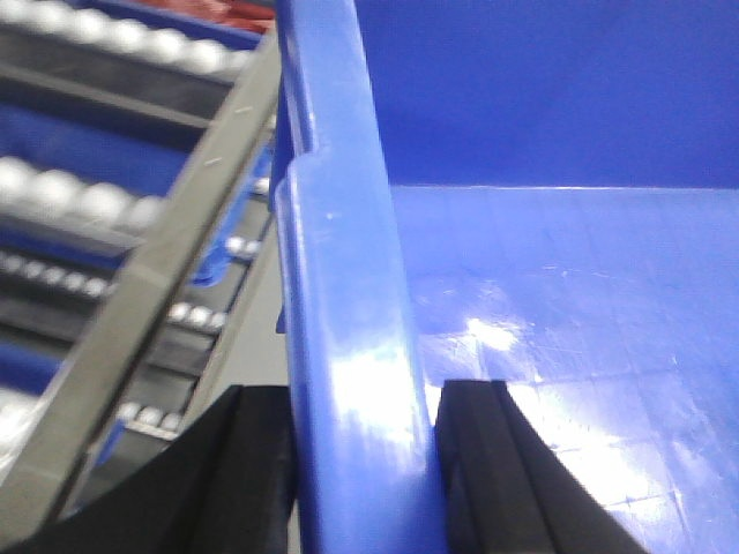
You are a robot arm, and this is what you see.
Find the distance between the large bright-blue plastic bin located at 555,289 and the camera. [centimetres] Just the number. 30.8
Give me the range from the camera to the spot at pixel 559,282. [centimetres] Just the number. 31.0
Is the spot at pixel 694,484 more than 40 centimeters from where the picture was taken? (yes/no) no
